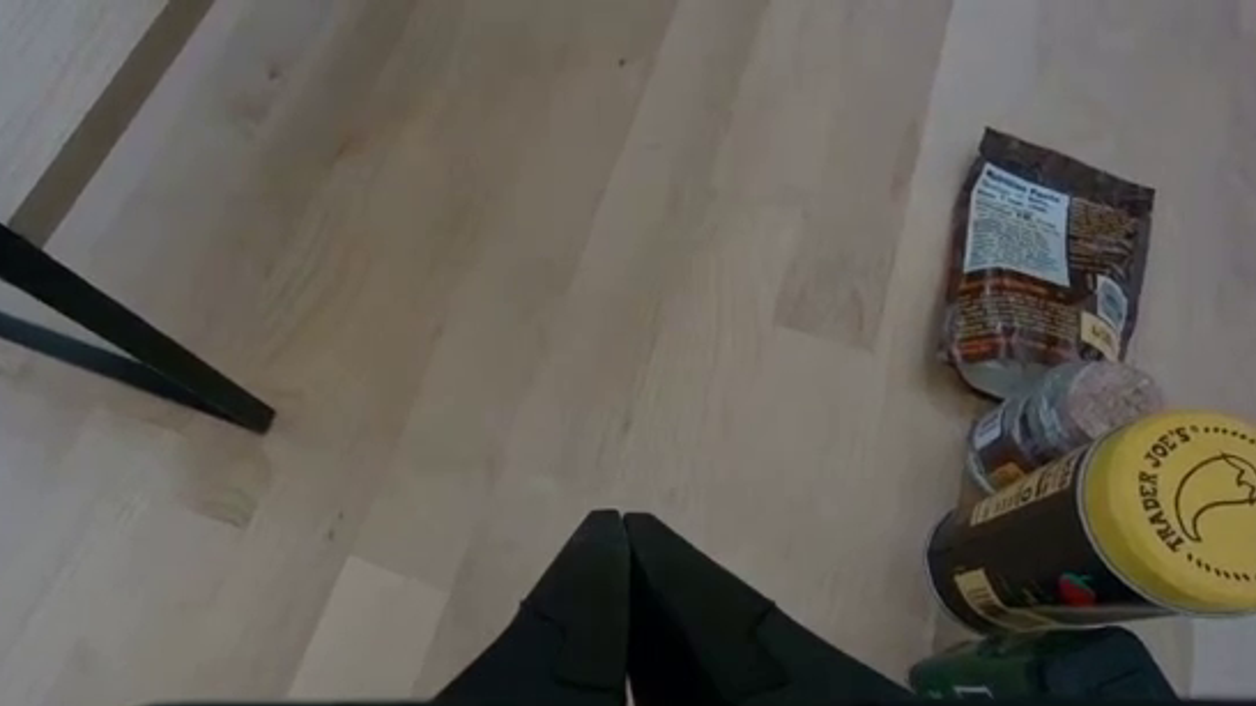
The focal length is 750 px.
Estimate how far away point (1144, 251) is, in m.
0.308
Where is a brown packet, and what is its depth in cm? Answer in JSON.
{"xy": [1052, 219], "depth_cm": 31.0}
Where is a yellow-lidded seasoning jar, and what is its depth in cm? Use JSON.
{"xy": [1139, 532], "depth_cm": 17.2}
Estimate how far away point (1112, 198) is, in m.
0.316
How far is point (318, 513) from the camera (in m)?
0.294
